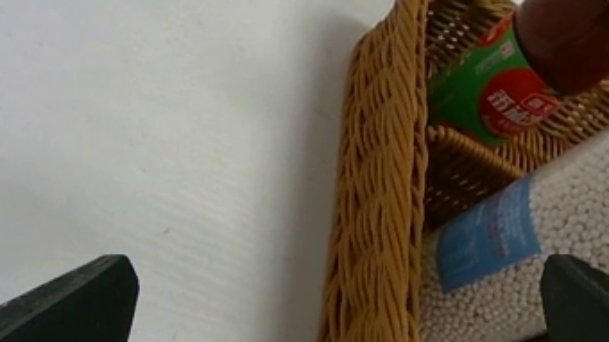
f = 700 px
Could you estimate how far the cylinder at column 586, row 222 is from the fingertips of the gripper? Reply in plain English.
11.9 cm.
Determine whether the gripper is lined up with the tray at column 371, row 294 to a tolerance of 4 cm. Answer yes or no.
no
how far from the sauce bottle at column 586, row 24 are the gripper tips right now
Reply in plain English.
Looks like 20.4 cm.
